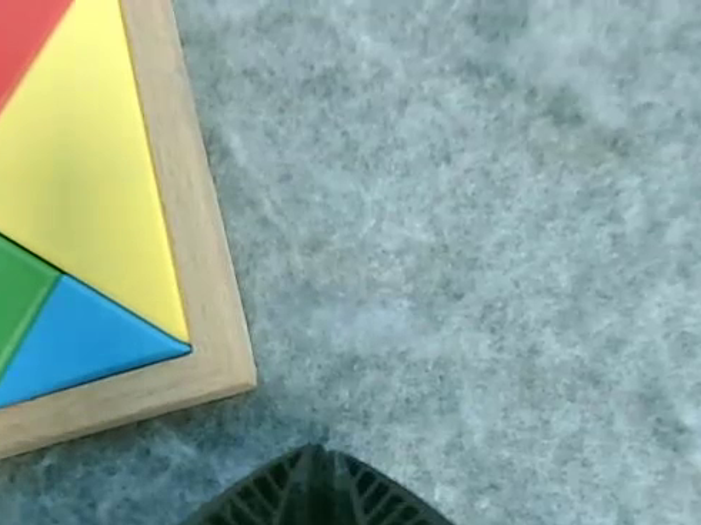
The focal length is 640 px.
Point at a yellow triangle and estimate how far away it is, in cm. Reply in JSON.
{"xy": [59, 177], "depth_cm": 14.1}
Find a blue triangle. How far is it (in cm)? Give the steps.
Position in the image: (82, 341)
Opposite edges: (59, 279), (88, 381)
Apparent span = √((88 − 59)² + (381 − 279)²) = 106 px
Physical span ≈ 2.3 cm
Depth = focal length × physical span ÷ apparent span = 640 × 2.3 ÷ 106 = 13.9 cm
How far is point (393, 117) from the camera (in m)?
0.143
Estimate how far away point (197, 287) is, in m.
0.135
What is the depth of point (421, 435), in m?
0.133
